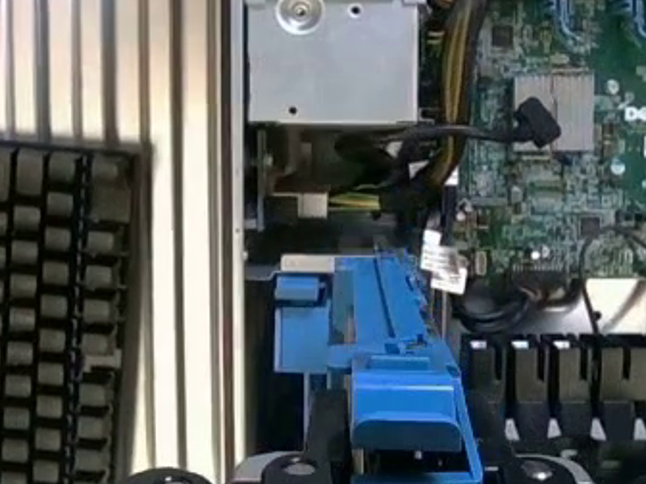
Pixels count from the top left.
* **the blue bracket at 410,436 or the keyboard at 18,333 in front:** the blue bracket
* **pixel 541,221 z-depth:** 42.9 centimetres
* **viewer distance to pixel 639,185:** 42.5 centimetres
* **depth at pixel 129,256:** 44.2 centimetres
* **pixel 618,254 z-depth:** 43.0 centimetres
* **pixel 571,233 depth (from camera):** 43.0 centimetres
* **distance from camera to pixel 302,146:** 42.1 centimetres
